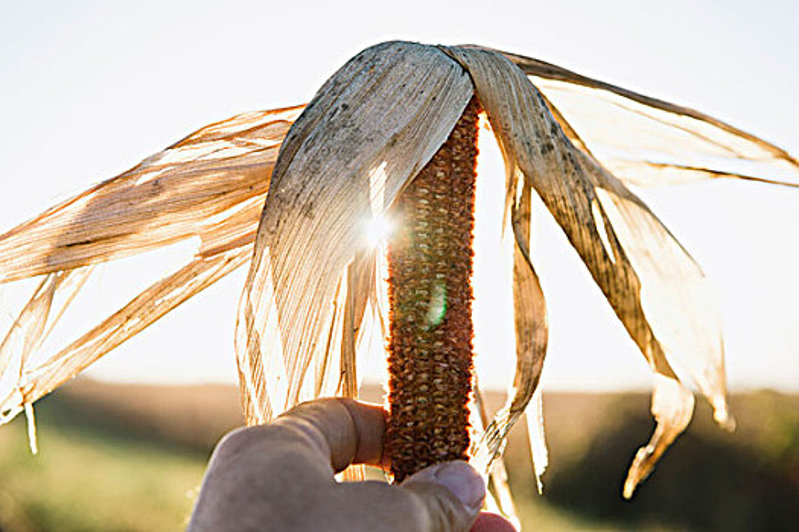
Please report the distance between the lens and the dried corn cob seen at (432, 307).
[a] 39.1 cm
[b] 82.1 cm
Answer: a
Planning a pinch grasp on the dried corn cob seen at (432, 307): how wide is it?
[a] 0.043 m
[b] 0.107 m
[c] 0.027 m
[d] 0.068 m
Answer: c
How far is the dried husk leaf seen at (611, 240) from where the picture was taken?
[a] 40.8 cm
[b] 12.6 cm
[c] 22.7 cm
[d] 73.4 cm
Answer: a
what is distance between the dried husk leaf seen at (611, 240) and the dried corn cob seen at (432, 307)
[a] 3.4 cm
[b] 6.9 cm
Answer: b
